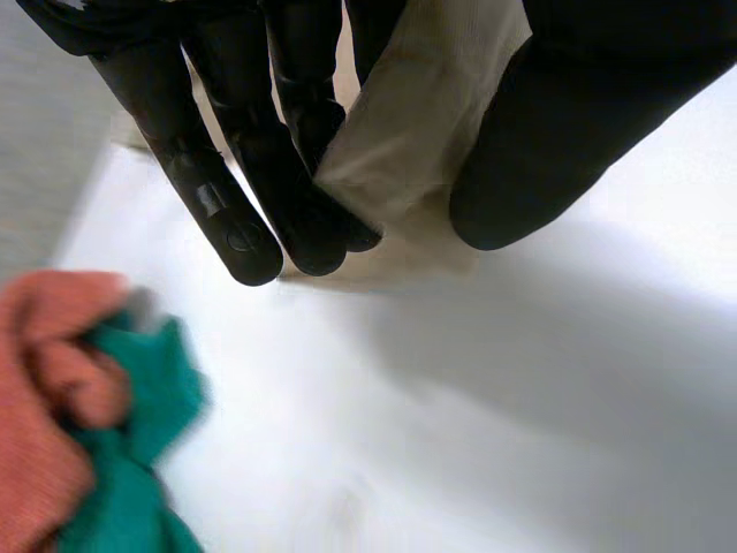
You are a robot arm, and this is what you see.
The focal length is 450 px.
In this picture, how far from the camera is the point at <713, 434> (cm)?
15.1 cm

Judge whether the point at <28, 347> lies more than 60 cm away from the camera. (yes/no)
No

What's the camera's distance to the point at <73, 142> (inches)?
22.6 in

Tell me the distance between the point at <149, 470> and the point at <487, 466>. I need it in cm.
24.0 cm

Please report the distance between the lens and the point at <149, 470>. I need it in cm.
30.6 cm

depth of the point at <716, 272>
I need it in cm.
16.3 cm

